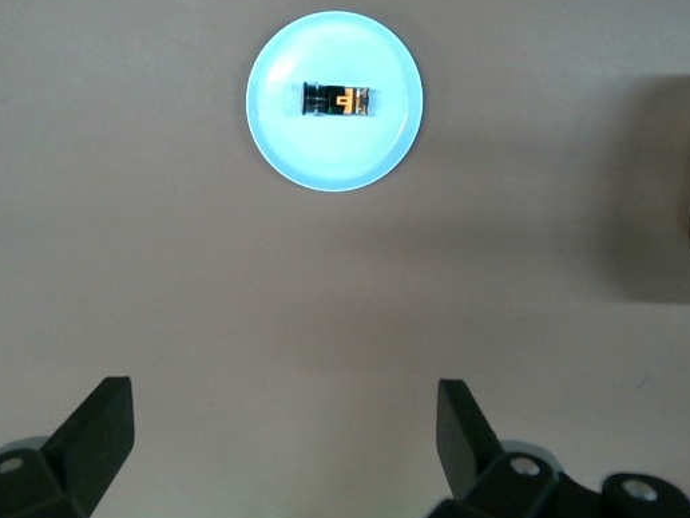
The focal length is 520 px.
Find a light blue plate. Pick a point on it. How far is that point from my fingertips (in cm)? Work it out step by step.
Where the fingertips would meet: pixel (284, 408), depth ~ 16.4 cm
Light blue plate: pixel (332, 48), depth ~ 54.1 cm
Forward = object depth - fingertip depth = 54.1 - 16.4 = 37.7 cm
Right of the fingertips ~ 2.6 cm
Down from the fingertips ~ -23.3 cm
Straight-line distance = sqrt(forward**2 + right**2 + down**2) = sqrt(37.7**2 + 2.6**2 + (-23.3)**2) = 44.4 cm
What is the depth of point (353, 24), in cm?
53.0
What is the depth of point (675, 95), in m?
0.55
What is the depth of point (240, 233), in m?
0.59
